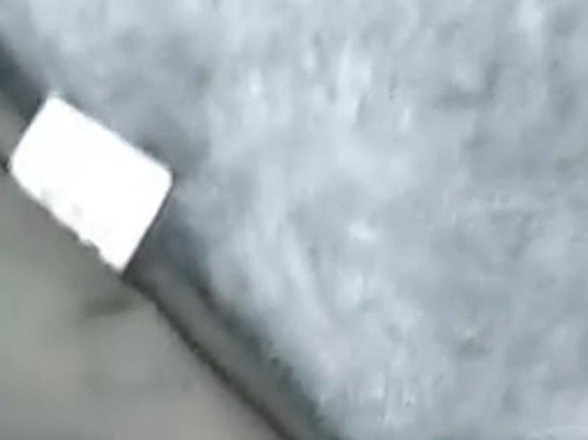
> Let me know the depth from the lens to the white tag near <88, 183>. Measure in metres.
0.121 m
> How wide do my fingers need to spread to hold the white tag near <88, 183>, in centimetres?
1.2 cm
